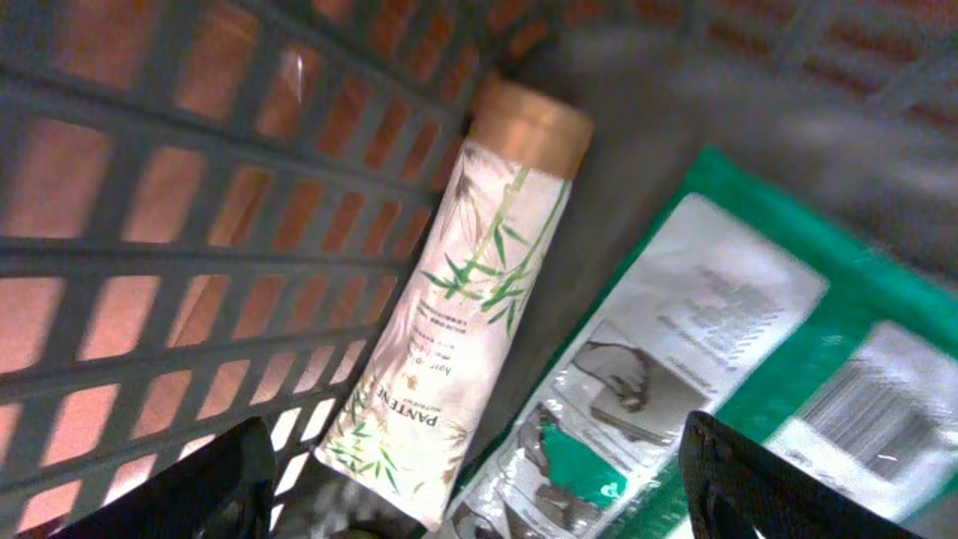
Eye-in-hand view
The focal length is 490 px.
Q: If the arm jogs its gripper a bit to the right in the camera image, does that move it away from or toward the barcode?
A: toward
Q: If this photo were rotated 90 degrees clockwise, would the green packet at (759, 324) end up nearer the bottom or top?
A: bottom
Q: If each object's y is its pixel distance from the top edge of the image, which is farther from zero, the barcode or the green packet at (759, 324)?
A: the barcode
